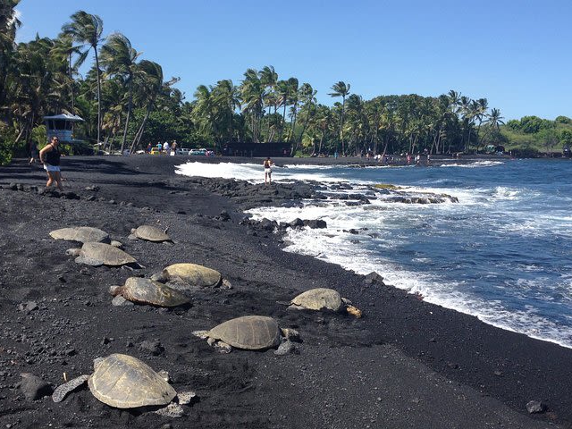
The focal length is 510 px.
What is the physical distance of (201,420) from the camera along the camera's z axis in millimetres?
4678

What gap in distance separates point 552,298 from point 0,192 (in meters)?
13.1

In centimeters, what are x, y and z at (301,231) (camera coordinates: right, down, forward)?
(49, 52, 1613)

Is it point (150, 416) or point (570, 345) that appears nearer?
point (150, 416)

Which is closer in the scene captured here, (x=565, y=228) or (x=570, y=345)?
(x=570, y=345)

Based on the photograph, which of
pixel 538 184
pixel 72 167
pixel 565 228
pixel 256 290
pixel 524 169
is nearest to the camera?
pixel 256 290

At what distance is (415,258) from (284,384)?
25.7ft

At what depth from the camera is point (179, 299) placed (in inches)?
285

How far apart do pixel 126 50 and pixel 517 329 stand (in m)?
45.3

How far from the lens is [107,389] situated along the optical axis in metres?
4.64

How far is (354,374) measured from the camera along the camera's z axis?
603 centimetres

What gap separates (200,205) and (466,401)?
52.3 feet

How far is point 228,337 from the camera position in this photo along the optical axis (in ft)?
20.3

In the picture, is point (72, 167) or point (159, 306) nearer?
point (159, 306)

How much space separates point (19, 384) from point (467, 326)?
624cm

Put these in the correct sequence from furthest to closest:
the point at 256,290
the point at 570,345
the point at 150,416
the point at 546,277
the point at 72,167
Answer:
1. the point at 72,167
2. the point at 546,277
3. the point at 256,290
4. the point at 570,345
5. the point at 150,416

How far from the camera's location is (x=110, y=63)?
153 feet

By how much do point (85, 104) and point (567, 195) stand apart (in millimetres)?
44614

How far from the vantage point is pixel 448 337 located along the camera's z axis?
7.58m

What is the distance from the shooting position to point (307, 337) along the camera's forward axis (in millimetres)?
6920

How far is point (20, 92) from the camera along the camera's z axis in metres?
34.2

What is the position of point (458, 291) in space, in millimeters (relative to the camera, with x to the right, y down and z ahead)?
(3351, 1499, 9954)

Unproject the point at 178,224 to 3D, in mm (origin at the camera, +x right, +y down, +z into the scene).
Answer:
(-2929, 279, 13901)
